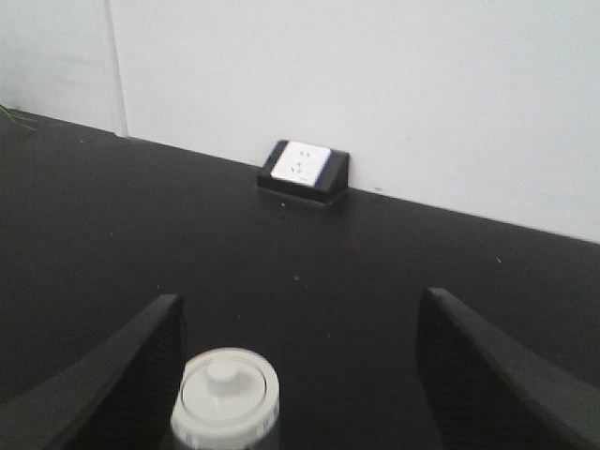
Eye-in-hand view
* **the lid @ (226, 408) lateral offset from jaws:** Left by 5 centimeters.
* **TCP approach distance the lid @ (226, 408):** 15 centimeters.
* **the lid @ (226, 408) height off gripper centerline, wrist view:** Down by 17 centimeters.
